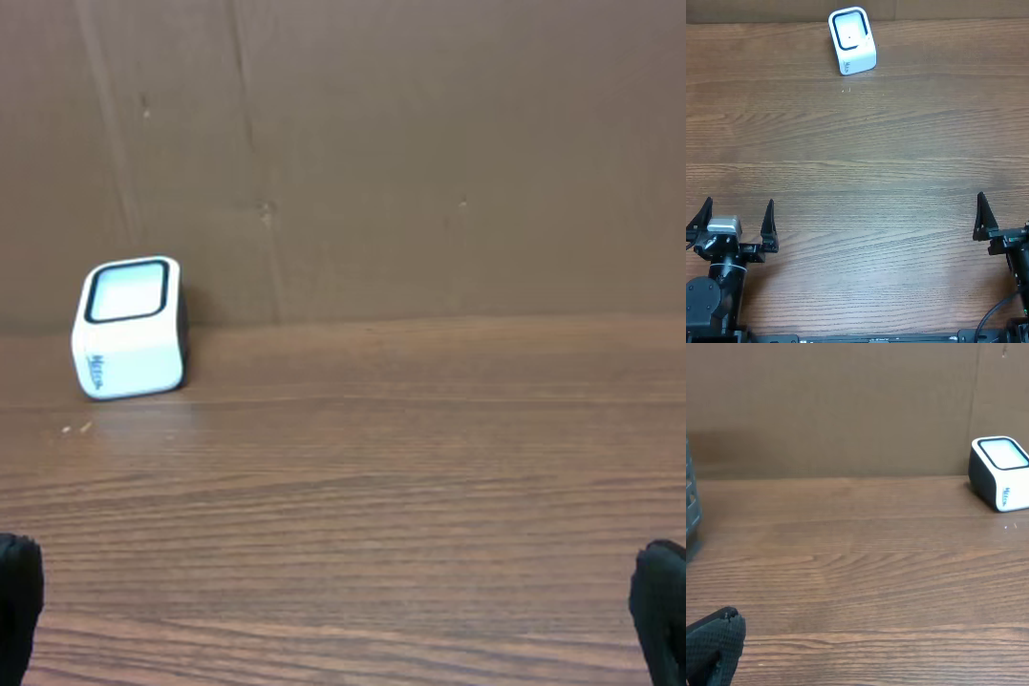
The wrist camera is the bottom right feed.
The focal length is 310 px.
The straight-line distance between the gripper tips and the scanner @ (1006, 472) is 0.43 m.
